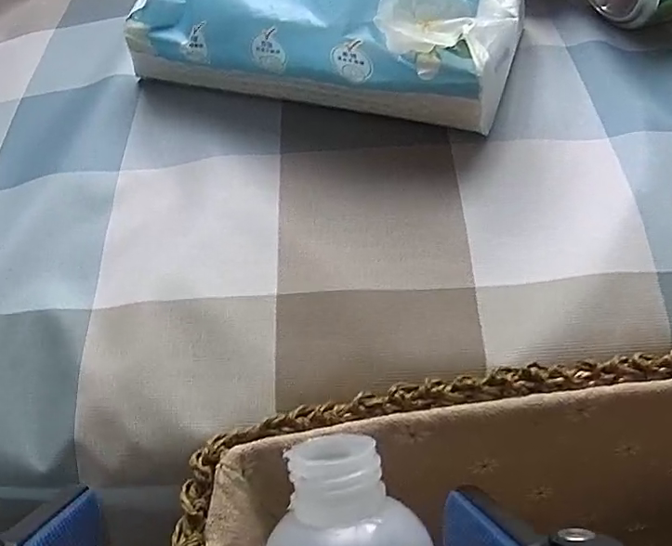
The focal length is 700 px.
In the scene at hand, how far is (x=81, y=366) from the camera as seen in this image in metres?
0.210

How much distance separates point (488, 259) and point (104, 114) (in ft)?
0.554

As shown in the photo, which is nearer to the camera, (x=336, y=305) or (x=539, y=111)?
(x=336, y=305)

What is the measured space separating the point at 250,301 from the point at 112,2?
0.222 m

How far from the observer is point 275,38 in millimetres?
237

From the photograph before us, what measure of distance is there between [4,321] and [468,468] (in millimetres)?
161

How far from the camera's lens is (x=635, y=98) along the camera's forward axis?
262 millimetres

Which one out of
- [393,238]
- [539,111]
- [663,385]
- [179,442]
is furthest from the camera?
[539,111]

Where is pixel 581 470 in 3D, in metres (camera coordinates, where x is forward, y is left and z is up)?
(0.156, -0.060, -0.046)

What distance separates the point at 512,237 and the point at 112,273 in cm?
13.4

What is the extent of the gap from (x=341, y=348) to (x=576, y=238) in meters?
0.087

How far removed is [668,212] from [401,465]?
14.2cm

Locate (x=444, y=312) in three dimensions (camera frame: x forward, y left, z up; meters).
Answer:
(0.213, -0.034, -0.012)

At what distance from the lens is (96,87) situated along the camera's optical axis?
0.291m

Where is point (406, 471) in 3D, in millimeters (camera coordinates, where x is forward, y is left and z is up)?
(158, -17, -46)

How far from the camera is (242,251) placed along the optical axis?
0.228 meters

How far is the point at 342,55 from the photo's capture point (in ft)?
0.760

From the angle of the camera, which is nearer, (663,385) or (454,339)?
(663,385)

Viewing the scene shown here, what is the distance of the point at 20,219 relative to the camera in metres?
0.244

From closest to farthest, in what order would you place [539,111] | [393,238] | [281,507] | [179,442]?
[281,507] < [179,442] < [393,238] < [539,111]

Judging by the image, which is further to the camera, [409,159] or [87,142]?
[87,142]

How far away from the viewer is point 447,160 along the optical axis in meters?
0.244

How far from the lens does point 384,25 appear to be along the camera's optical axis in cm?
22.9
